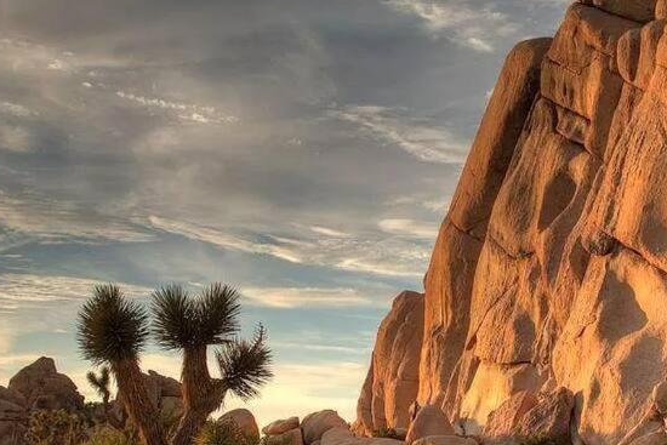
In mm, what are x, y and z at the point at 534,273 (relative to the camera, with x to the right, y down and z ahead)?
(10726, 2721, 53928)

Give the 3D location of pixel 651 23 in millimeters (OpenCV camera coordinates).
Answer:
(14881, -9331, 46917)

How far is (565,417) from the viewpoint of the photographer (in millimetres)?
43140

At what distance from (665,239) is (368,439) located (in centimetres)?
1506

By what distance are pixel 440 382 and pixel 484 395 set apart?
776 cm

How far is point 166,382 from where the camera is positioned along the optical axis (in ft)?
214

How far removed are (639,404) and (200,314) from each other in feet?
107

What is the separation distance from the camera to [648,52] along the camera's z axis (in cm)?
4650

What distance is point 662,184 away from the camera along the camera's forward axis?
1684 inches

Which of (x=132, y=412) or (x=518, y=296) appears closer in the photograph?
(x=132, y=412)

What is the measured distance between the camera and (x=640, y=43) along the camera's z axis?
1875 inches

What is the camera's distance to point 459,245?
6414 centimetres

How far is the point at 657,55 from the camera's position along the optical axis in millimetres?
44588

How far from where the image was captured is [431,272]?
66.9 metres

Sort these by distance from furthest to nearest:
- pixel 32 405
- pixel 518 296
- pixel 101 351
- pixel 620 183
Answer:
pixel 32 405
pixel 518 296
pixel 620 183
pixel 101 351

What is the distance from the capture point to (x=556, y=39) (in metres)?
56.2

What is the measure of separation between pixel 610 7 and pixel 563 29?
293cm

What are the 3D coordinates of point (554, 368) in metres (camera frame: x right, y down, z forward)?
(10.59, 6.98, 48.11)

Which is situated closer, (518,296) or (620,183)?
(620,183)

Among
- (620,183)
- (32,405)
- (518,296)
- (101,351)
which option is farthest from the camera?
(32,405)

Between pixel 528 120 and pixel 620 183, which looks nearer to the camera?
pixel 620 183

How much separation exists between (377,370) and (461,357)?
12109 millimetres

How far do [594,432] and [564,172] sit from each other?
1717 centimetres
